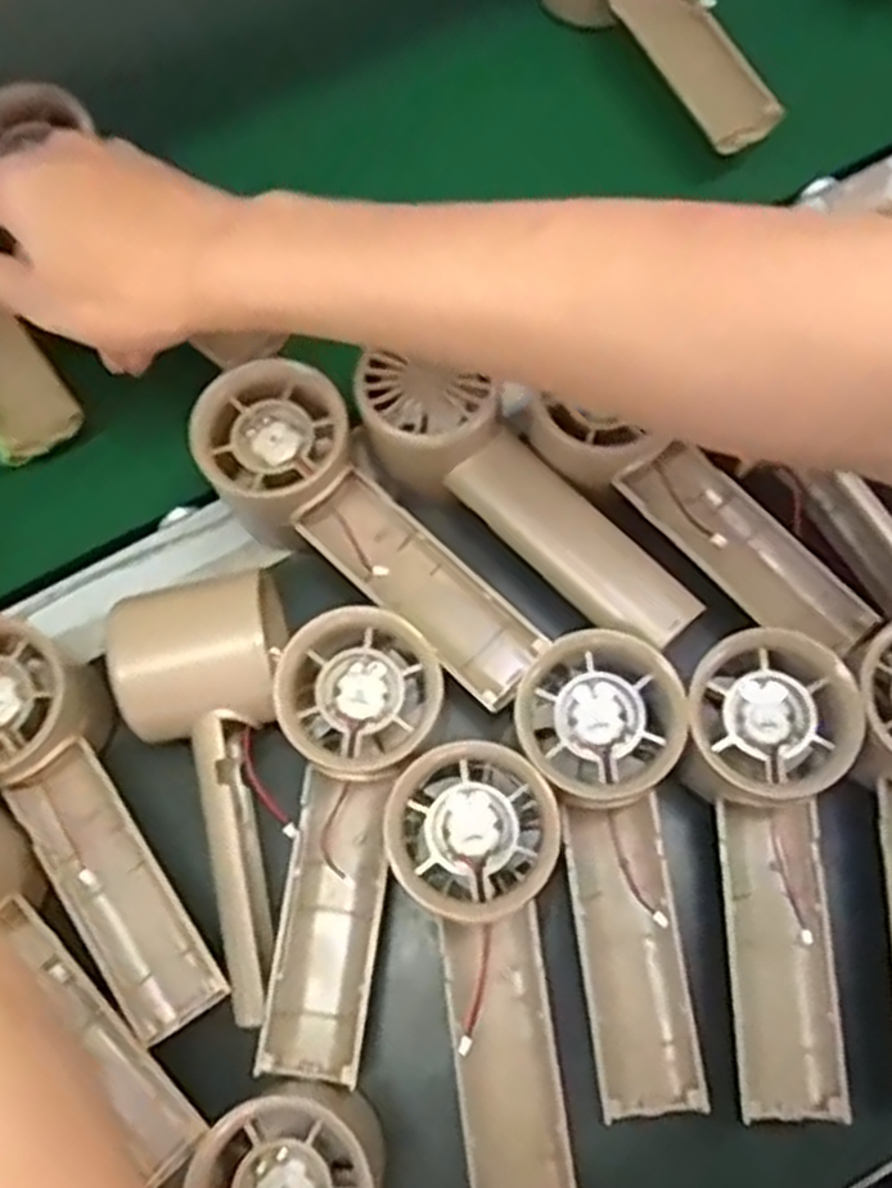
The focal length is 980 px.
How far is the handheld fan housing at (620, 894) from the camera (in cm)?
33.9
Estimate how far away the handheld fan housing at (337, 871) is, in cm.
33.6
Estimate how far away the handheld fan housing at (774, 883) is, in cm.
33.7
